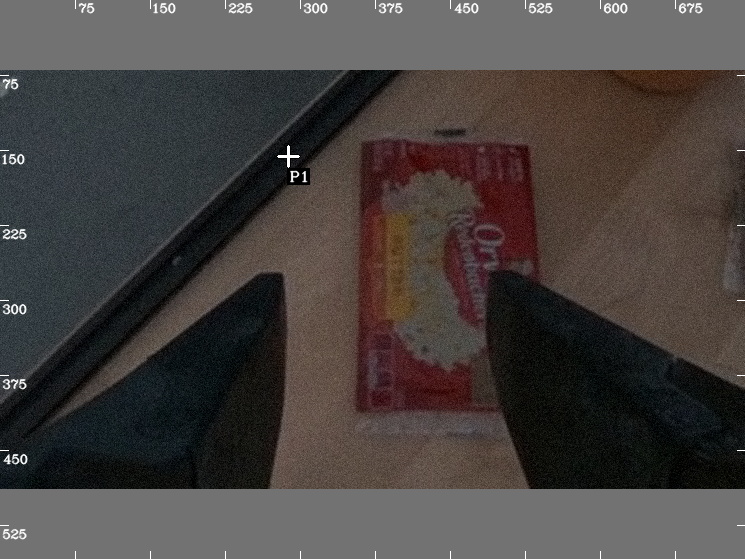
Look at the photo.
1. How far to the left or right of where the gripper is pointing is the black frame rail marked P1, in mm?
Left: 40 mm.
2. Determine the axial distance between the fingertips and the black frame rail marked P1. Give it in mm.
Approximately 305 mm.
